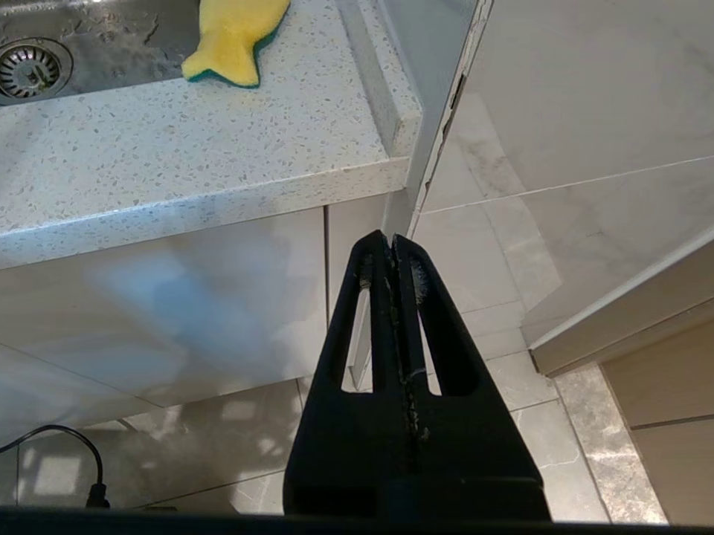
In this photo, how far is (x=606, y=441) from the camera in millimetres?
1033

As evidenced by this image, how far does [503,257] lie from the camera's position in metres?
0.491

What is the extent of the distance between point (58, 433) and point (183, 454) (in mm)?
260

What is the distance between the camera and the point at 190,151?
1.033 feet

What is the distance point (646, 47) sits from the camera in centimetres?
24.8

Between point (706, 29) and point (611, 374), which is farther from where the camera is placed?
point (611, 374)

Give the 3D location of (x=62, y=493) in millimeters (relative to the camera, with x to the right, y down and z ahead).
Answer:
(-594, 456, 941)

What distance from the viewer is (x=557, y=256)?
525 mm

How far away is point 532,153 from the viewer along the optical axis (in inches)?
12.38

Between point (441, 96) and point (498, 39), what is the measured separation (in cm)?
4.4

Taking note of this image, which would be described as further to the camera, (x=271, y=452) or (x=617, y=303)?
(x=271, y=452)

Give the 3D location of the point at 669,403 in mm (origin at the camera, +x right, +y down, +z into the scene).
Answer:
(583, 254, 903)

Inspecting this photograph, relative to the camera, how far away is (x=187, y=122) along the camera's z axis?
324mm

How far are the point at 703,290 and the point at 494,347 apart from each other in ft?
1.206

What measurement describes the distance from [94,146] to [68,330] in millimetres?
267

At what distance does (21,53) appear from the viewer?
0.585 meters

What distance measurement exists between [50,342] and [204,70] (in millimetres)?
366

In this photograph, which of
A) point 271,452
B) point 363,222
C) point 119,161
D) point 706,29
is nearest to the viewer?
point 706,29

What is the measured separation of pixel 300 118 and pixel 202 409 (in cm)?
83.6

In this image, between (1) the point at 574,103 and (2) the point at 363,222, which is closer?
(1) the point at 574,103

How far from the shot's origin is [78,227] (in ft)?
0.972

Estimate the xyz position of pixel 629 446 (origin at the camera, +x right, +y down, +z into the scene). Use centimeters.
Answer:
(58.2, 38.2, 103.3)

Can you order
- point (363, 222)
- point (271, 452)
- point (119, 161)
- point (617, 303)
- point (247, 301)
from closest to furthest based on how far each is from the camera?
1. point (119, 161)
2. point (363, 222)
3. point (247, 301)
4. point (617, 303)
5. point (271, 452)
